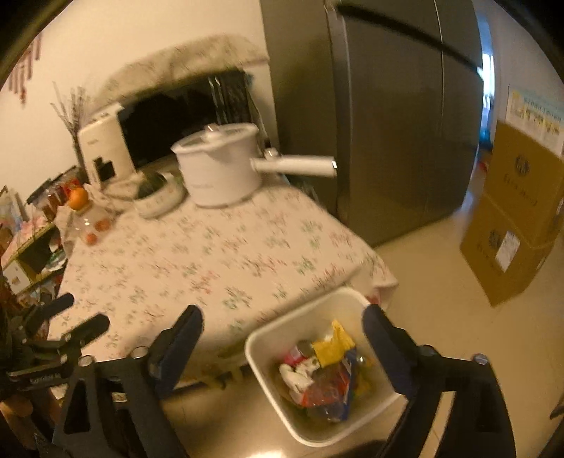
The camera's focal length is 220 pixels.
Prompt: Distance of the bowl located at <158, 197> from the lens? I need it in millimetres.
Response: About 530 mm

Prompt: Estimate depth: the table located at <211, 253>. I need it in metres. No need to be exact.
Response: About 0.42 m

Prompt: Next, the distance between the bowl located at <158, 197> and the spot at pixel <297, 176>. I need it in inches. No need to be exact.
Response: About 23 in

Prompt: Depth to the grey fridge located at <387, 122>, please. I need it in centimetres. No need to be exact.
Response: About 46 cm

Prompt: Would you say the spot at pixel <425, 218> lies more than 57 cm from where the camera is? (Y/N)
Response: Y

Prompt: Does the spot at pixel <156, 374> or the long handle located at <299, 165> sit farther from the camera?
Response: The long handle located at <299, 165>

